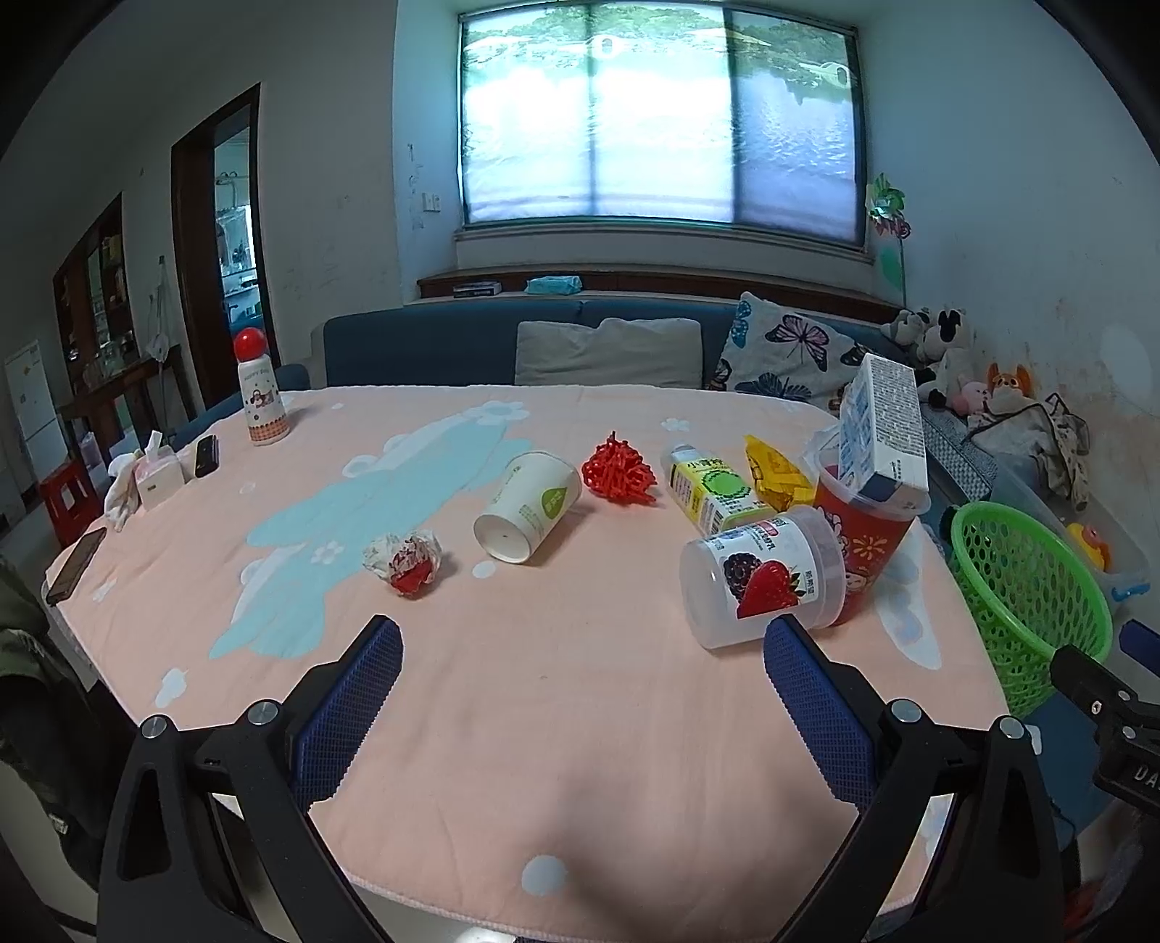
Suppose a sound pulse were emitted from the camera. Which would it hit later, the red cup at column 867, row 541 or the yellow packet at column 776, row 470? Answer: the yellow packet
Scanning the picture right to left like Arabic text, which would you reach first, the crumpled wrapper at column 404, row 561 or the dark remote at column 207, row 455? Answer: the crumpled wrapper
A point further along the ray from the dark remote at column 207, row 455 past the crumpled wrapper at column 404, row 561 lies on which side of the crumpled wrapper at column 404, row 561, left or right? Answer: right
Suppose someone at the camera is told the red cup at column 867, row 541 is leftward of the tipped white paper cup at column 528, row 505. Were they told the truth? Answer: no
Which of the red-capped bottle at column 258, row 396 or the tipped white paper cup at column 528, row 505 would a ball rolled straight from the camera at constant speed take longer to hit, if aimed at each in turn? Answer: the red-capped bottle
